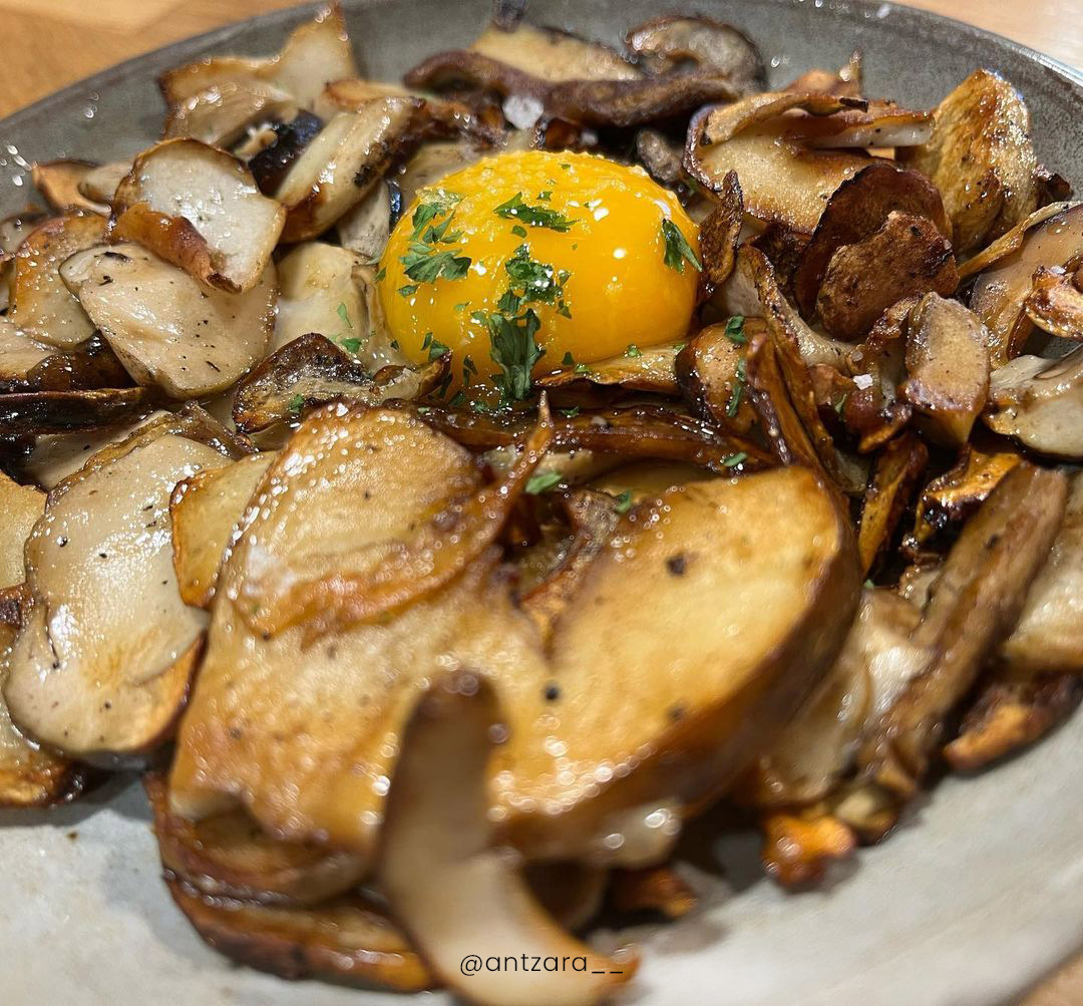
Quick check: the fried mushroom slice near (349, 675) wider than 0.8 inches? Answer yes or no.
Yes

Work out which of the golden mushroom slice near (691, 682) and the chopped parsley near (532, 215) is closer to the camera.
The golden mushroom slice

